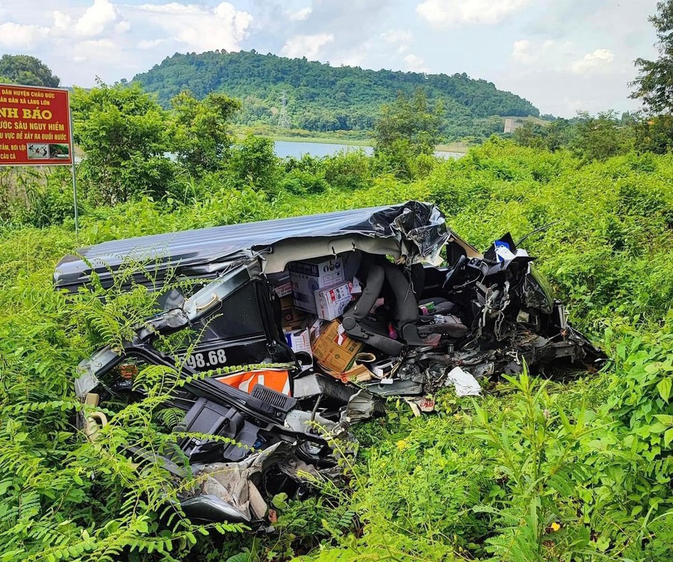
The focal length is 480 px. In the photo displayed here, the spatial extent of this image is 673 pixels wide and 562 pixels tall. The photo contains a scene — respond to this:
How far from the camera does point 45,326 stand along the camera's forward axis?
286 centimetres

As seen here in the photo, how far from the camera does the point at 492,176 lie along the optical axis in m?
16.9

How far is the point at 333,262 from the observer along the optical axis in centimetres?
462

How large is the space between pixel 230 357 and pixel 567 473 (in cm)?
258

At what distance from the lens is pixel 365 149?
82.8 ft

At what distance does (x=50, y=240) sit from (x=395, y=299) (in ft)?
20.1

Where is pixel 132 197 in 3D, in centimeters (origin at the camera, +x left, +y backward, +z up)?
(506, -1195, 207)

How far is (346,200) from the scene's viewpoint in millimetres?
11375

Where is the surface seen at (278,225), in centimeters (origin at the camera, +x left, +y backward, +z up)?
(61, -509, 59)

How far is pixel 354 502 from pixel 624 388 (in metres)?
1.39

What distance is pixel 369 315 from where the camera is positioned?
4.68 metres

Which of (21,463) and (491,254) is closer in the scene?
(21,463)

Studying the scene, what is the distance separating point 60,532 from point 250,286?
6.24 ft

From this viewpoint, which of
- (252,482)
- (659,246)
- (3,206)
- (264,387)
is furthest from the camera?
(3,206)

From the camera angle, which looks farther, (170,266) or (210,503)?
(170,266)

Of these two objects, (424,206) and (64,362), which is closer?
(64,362)

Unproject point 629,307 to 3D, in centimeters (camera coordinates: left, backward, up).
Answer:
(-307, -504, -28)

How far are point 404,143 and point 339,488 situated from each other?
21.3 meters

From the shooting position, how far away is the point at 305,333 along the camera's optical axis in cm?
455

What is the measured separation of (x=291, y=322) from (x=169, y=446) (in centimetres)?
228

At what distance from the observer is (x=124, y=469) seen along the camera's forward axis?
2.36 m

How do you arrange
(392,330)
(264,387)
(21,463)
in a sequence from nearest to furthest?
(21,463)
(264,387)
(392,330)

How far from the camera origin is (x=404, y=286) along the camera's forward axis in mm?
4676
